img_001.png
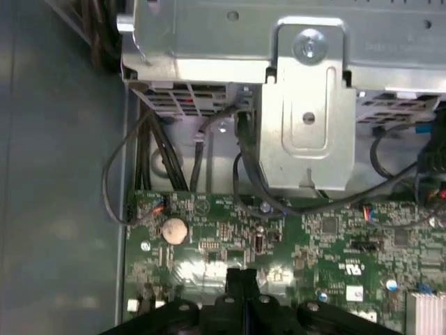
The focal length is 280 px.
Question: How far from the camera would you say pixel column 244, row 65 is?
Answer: Along the camera's viewing axis, pixel column 244, row 65 is 14.2 cm out.

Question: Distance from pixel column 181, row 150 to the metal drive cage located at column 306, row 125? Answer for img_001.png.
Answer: Measured in 3D, the distance from the metal drive cage located at column 306, row 125 to pixel column 181, row 150 is 12.5 cm.

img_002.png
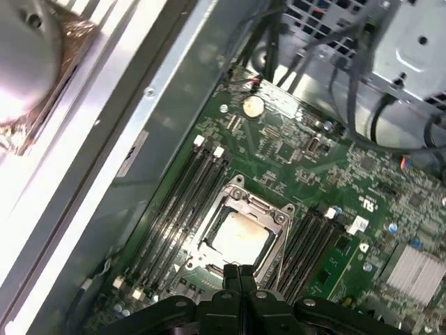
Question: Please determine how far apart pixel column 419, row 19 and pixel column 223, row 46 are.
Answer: Measured in 3D, the distance from pixel column 419, row 19 to pixel column 223, row 46 is 13.5 cm.

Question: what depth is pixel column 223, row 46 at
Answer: Pixel column 223, row 46 has a depth from the camera of 21.5 cm.

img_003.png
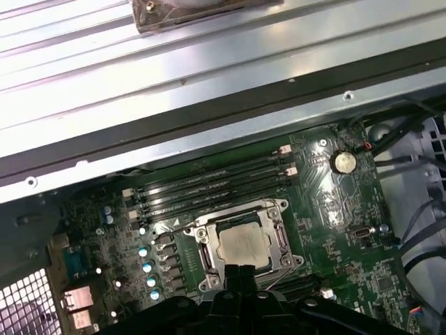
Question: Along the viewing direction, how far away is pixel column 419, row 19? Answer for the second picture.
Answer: Pixel column 419, row 19 appears at a camera distance of 18.4 cm.

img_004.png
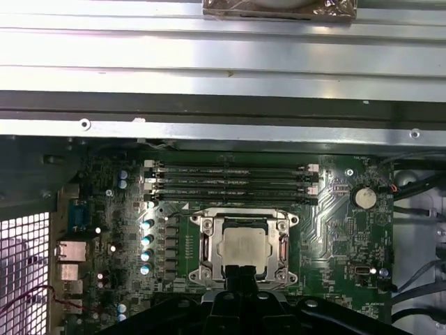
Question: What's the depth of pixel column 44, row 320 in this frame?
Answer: Pixel column 44, row 320 has a depth from the camera of 22.3 cm.

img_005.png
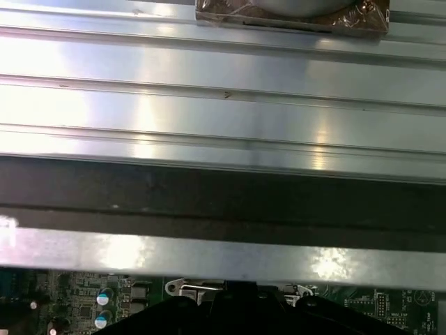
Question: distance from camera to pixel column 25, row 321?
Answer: The scene depth at pixel column 25, row 321 is 17.4 cm.

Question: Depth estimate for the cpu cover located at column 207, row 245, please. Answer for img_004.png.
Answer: The range from the camera to the cpu cover located at column 207, row 245 is 25.7 cm.

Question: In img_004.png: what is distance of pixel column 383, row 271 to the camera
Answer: Relative to the camera, pixel column 383, row 271 sits at a depth of 26.0 cm.

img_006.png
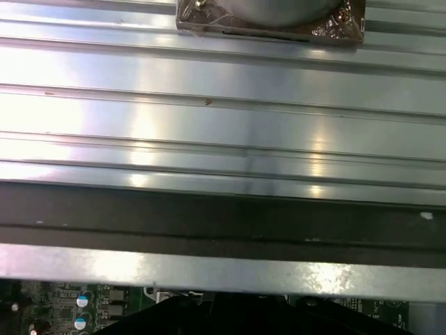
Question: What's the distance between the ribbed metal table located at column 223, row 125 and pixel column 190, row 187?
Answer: The ribbed metal table located at column 223, row 125 and pixel column 190, row 187 are 5.9 cm apart.

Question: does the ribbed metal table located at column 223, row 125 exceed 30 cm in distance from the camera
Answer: no

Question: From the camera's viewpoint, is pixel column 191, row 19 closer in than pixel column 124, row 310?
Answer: no

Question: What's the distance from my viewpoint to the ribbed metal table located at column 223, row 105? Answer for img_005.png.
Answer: The distance between the lens and the ribbed metal table located at column 223, row 105 is 22.7 cm.

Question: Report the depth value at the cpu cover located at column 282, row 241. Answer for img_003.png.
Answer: The cpu cover located at column 282, row 241 has a depth from the camera of 25.7 cm.

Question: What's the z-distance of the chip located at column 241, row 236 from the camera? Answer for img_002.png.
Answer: The camera sees the chip located at column 241, row 236 at a depth of 25.5 cm.

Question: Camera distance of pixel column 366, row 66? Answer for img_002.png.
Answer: Seen from the camera, pixel column 366, row 66 lies at a depth of 19.1 cm.

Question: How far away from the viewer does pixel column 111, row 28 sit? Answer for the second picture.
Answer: Pixel column 111, row 28 lies at roughly 29.2 cm from the camera.

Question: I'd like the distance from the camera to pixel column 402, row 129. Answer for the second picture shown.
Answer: The depth of pixel column 402, row 129 is 27.8 cm.

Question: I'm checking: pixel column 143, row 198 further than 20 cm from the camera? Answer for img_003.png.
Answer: yes

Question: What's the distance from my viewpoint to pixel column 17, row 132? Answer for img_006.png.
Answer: The image puts pixel column 17, row 132 at a depth of 22.7 cm.

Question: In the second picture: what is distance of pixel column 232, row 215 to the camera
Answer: The camera is separated from pixel column 232, row 215 by 25.6 cm.

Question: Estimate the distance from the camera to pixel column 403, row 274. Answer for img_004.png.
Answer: The image puts pixel column 403, row 274 at a depth of 27.6 cm.

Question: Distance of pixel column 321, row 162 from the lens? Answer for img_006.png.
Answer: The estimated depth of pixel column 321, row 162 from the camera is 23.7 cm.

